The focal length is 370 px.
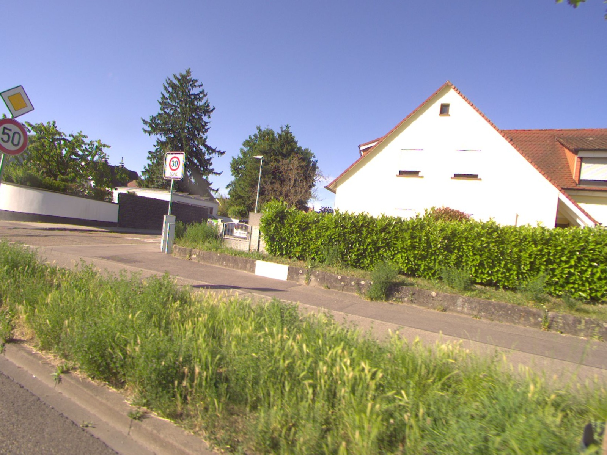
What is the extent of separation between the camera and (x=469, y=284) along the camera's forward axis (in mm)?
7926

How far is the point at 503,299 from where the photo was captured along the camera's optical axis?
754 centimetres

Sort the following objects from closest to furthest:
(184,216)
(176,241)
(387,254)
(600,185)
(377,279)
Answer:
1. (377,279)
2. (387,254)
3. (176,241)
4. (600,185)
5. (184,216)

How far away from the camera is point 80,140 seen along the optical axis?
1887 centimetres

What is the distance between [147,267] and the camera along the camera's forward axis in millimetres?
8787

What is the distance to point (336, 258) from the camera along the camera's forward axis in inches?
375

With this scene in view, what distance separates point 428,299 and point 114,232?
17.1 m

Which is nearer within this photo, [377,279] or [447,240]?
[377,279]

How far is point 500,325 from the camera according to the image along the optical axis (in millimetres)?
7140

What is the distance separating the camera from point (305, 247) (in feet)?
33.0

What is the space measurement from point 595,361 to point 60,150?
25254 mm

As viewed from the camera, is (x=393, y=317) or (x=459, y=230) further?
(x=459, y=230)

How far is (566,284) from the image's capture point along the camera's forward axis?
26.0 feet

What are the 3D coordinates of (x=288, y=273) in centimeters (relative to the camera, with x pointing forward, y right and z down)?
(940, -40, 112)

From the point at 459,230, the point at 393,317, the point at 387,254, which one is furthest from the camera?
the point at 387,254

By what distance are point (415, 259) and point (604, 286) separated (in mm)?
3533

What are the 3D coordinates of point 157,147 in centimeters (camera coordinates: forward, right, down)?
(5482, -2170, -1146)

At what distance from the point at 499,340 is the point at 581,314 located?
224 centimetres

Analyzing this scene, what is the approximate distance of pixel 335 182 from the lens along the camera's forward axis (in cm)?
1800

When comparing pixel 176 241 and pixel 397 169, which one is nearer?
pixel 176 241

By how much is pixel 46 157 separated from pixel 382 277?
21.2 m

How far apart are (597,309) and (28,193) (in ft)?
72.9

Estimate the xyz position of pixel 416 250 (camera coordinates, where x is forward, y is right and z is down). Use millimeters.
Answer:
(8874, 2624, 517)
